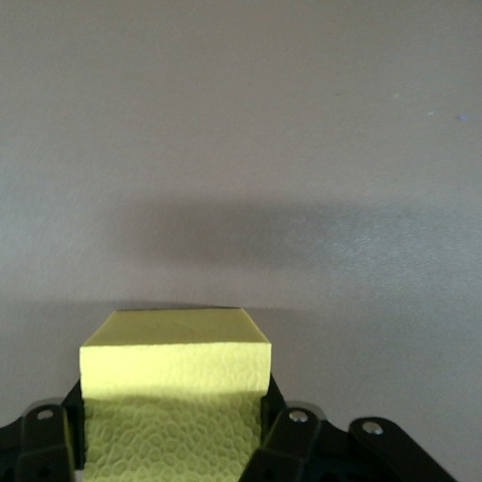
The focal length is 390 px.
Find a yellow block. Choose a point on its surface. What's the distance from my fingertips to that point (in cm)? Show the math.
Where the fingertips would meet: at (179, 392), depth ≈ 16.4 cm
Yellow block: at (175, 381), depth ≈ 11.9 cm
Ahead = object depth - fingertip depth = 11.9 - 16.4 = -4.5 cm
Right of the fingertips ≈ 0.2 cm
Down from the fingertips ≈ -2.1 cm
Distance = √(ahead² + right² + down²) = √((-4.5)² + 0.2² + (-2.1)²) = 5.0 cm
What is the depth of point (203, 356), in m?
0.119
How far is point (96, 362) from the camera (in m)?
0.117
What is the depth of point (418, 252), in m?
0.193
